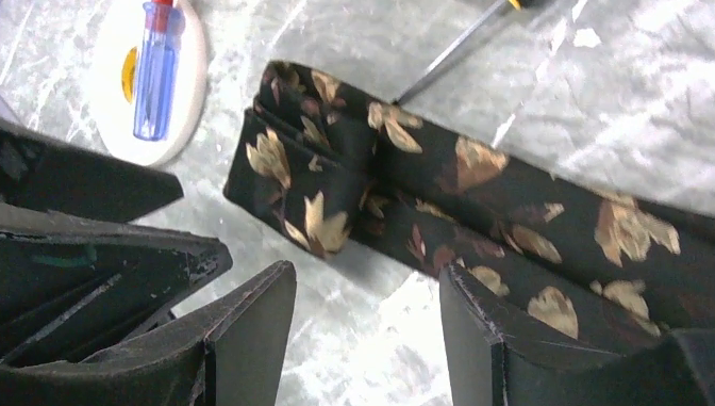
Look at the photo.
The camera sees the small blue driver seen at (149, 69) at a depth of 0.285 metres.
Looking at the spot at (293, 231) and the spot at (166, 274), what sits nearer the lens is the spot at (166, 274).
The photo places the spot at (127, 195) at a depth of 0.220 metres.
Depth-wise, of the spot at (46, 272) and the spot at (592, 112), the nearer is the spot at (46, 272).
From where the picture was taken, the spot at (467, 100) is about 0.196 metres away.
